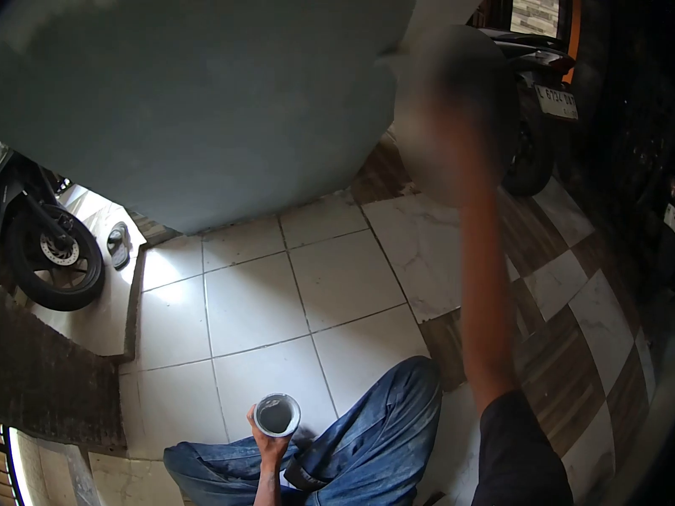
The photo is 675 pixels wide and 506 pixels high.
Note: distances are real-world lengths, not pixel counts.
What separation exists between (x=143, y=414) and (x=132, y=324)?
0.319 m

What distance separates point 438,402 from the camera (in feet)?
1.400

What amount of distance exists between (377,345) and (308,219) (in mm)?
508

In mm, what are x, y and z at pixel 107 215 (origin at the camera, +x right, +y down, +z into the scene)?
(-1203, -205, 957)

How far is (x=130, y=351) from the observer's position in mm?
603

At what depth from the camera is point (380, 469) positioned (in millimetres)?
358

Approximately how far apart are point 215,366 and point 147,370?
26.3 cm

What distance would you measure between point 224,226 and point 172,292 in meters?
0.318

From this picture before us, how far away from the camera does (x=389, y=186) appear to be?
3.394ft

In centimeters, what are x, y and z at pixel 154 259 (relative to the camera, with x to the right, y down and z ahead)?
(-71.8, 2.4, 84.1)

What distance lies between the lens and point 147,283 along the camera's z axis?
0.778 metres

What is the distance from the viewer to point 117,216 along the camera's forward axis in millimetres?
990

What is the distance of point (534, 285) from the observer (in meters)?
0.791

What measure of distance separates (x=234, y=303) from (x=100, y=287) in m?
0.581

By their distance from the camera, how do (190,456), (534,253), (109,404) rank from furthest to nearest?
1. (534,253)
2. (109,404)
3. (190,456)

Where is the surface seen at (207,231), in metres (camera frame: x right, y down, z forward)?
(-0.492, -0.083, 0.896)

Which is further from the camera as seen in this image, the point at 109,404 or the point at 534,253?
the point at 534,253

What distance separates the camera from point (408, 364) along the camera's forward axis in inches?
18.53

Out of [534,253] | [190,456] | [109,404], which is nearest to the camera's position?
[190,456]

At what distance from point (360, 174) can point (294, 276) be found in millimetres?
529

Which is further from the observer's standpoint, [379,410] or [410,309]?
[410,309]

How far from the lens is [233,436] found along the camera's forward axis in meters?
0.518

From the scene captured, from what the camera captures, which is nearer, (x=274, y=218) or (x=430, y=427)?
(x=430, y=427)
